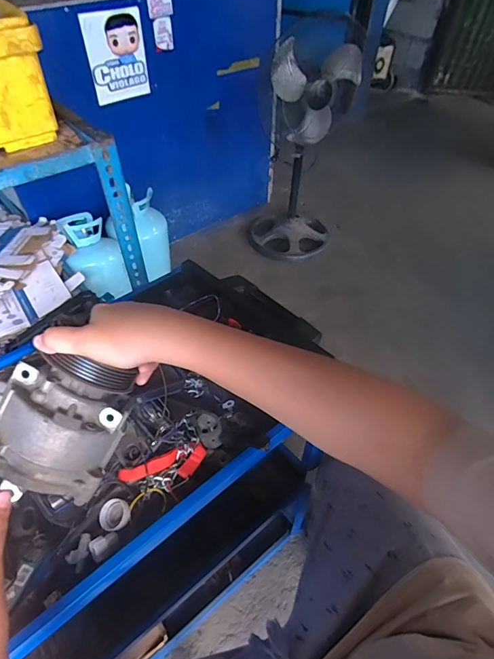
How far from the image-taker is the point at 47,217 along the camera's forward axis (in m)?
1.416

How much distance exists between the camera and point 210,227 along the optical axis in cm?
195.2

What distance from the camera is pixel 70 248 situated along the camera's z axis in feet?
4.328

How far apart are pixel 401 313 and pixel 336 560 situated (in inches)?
58.58

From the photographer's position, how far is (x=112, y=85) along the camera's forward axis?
52.51 inches

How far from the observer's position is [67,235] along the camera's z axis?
1.320 m

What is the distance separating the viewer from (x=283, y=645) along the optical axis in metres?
0.400

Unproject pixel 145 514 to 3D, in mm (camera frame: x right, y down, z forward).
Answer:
(-113, 209, 411)

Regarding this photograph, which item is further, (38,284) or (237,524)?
(38,284)

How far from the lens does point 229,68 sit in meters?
1.545

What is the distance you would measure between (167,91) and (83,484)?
1492mm

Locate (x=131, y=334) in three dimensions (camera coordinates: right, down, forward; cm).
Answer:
(-9.5, 0.6, 31.5)

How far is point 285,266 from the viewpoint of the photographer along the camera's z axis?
1.856 meters

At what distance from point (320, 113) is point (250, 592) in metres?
1.552

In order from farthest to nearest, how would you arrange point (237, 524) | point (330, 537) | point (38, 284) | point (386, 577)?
point (38, 284), point (237, 524), point (330, 537), point (386, 577)

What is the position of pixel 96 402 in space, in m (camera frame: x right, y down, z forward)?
(-0.149, 0.074, 0.372)

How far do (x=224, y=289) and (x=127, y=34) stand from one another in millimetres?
1138

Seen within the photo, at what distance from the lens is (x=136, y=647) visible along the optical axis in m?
0.741

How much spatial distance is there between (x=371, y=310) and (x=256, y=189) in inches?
33.54

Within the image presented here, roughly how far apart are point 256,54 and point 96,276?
3.428ft

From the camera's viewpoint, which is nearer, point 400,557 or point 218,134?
point 400,557

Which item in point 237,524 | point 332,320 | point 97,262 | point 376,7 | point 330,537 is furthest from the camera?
point 376,7

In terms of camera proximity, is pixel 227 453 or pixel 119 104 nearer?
pixel 227 453
